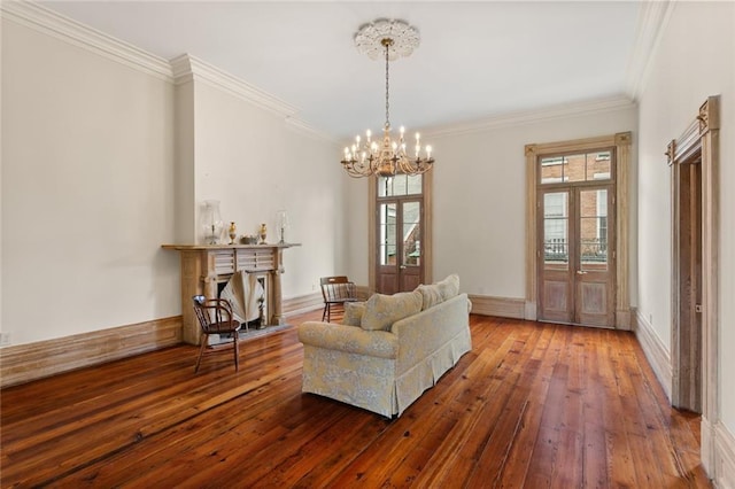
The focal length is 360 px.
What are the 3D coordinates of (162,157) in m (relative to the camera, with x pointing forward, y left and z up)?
(4.82, 2.73, 1.15)

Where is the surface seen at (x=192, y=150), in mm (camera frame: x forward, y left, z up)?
(4820, 2329, 1244)

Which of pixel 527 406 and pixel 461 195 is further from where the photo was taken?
pixel 461 195

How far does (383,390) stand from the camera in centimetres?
293

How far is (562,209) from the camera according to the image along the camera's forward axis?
6125mm

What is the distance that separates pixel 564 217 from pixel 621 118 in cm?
172

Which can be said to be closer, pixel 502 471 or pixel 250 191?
pixel 502 471

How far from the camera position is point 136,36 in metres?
4.07

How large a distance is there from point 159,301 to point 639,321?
6.64m

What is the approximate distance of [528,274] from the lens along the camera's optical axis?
6328 millimetres

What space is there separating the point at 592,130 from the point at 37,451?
298 inches

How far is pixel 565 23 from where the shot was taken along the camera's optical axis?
3.75 m

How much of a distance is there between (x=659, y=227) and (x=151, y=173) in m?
6.01

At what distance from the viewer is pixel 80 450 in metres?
2.46

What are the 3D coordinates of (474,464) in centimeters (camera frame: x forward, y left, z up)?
(230, -68, -140)

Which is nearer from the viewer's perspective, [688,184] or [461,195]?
[688,184]

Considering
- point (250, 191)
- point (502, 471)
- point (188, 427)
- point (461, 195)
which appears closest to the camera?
point (502, 471)

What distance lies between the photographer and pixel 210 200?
5031 millimetres

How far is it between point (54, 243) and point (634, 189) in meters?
7.61

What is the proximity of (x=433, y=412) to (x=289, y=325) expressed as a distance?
11.5ft

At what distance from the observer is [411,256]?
760cm

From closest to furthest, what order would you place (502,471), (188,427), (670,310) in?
(502,471), (188,427), (670,310)

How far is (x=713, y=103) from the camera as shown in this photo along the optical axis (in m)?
2.22
